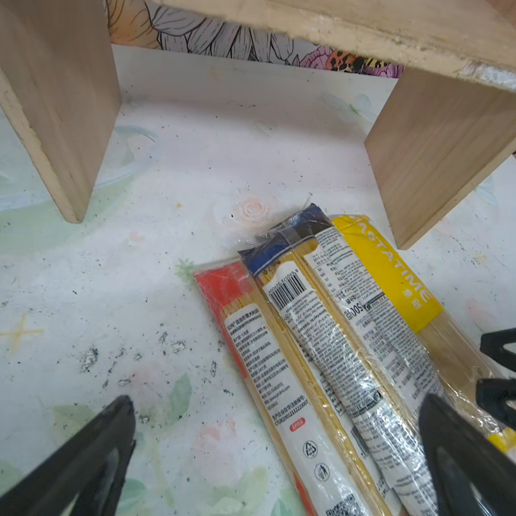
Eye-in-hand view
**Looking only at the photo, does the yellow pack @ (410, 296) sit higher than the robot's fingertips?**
Yes.

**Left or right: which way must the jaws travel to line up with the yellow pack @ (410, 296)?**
Right.

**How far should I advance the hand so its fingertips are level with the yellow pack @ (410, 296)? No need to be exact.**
Around 19 cm.

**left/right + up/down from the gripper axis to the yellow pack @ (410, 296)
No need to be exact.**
Right by 15 cm, then down by 9 cm.

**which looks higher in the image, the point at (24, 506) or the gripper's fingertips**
The gripper's fingertips.

